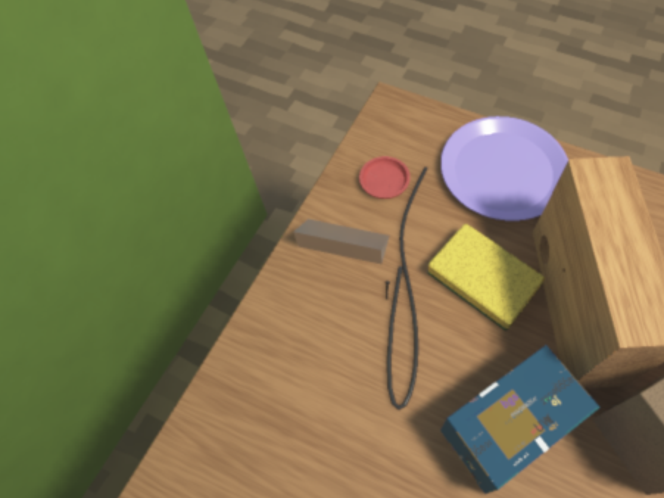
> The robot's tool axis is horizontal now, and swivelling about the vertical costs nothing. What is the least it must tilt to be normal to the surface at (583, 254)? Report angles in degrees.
0
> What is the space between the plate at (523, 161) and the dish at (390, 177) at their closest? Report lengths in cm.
4.2
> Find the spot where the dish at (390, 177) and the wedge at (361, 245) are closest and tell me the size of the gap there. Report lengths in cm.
4.6
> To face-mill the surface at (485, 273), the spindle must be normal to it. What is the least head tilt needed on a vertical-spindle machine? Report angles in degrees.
0
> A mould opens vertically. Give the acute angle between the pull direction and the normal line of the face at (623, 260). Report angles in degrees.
0
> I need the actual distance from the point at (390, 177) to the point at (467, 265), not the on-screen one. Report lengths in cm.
16.5
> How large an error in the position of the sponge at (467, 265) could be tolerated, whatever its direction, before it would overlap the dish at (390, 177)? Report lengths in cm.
9.0
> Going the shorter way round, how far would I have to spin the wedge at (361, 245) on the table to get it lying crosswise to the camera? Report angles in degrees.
16
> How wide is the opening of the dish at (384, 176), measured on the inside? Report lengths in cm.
5.8
